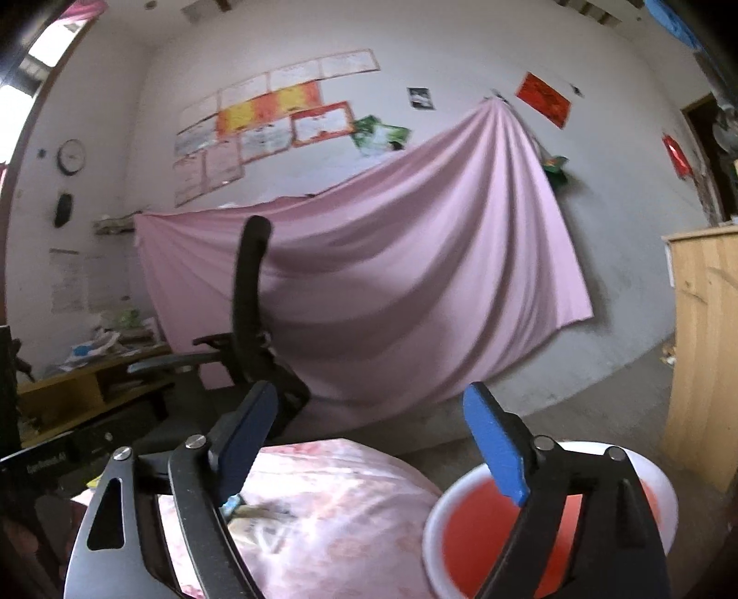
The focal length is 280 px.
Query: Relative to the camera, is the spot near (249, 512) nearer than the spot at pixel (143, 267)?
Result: yes
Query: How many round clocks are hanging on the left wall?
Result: Just one
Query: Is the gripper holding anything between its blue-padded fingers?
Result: No, nothing
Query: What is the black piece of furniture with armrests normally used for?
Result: Sitting on
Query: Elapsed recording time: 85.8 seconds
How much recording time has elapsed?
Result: The elapsed recording time is 85.8 seconds.
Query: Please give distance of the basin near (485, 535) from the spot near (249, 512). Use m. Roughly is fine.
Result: 0.27
